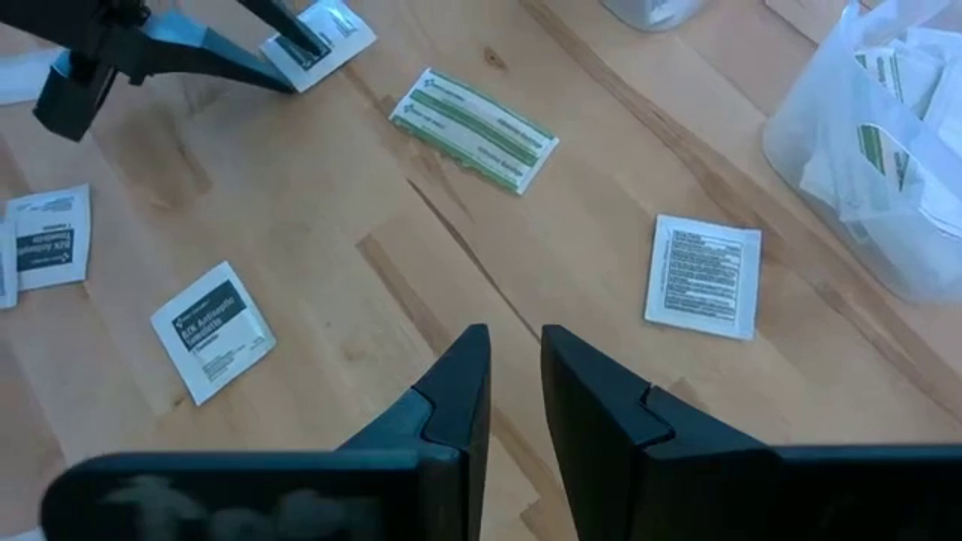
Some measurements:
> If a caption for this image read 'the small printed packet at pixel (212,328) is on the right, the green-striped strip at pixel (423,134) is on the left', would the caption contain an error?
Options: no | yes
yes
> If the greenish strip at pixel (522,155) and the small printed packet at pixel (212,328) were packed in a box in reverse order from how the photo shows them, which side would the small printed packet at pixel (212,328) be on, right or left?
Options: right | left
right
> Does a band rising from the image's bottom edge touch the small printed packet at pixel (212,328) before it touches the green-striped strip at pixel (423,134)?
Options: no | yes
yes
